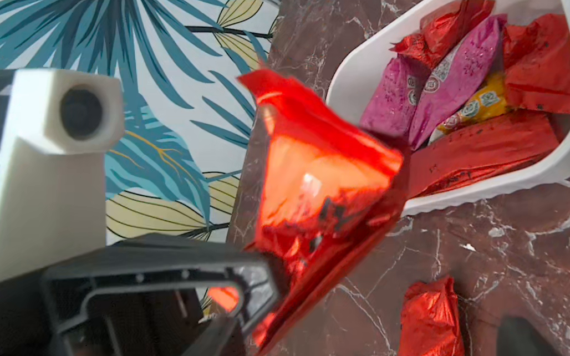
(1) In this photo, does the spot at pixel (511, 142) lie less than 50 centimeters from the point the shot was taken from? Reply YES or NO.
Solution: YES
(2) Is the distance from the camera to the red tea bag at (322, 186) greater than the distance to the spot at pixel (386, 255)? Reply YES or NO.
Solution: NO
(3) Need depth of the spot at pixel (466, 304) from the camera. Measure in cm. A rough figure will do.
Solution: 29
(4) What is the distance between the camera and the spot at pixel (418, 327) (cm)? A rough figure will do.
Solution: 29
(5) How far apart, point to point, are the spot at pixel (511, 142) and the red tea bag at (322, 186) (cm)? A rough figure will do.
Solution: 17
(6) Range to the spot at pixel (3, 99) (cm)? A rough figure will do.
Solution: 17
